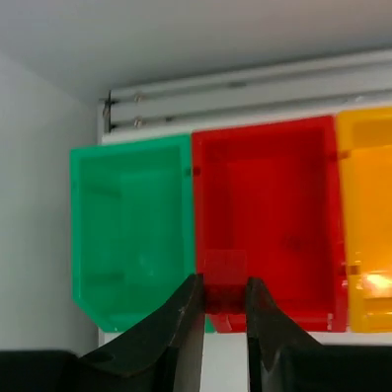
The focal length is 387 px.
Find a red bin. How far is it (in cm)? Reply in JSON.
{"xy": [267, 197], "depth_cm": 38.3}
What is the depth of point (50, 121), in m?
0.45
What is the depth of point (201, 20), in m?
0.36
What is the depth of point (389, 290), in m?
0.35
